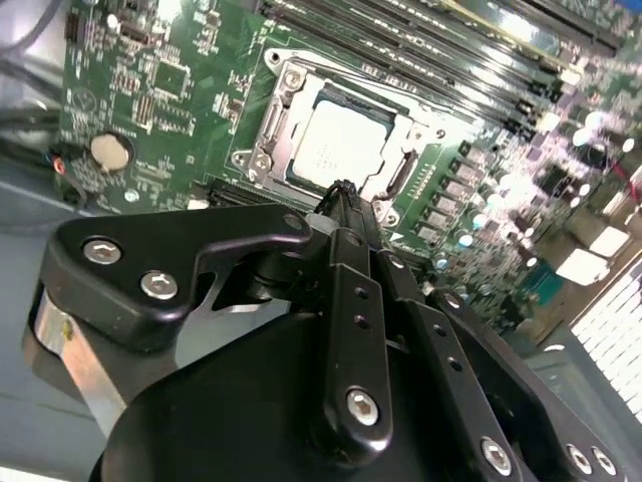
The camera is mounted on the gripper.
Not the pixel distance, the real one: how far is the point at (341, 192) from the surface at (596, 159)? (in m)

0.143 metres

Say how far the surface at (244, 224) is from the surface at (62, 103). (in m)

0.171 metres

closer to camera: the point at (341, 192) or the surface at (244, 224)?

the surface at (244, 224)

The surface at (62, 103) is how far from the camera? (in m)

0.208 metres

